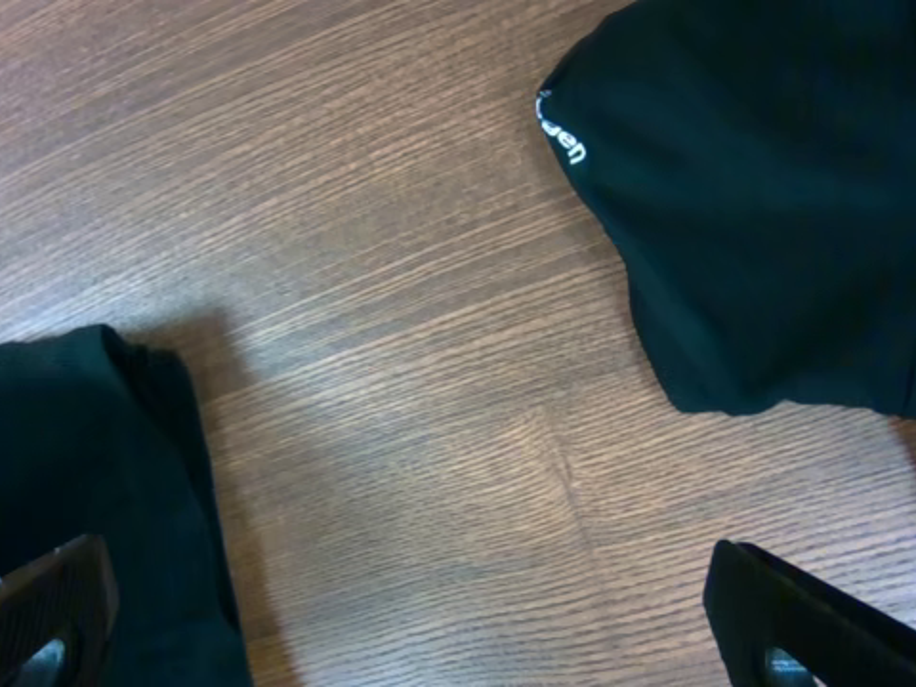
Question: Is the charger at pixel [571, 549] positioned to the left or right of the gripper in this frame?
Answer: The camera can't see the charger from here.

Question: Find the small white logo and give the pixel.
Answer: [562, 134]

Question: By how much, and which way, is the dark garment at pixel [792, 191] off to the side of the gripper?
Answer: right: 116mm

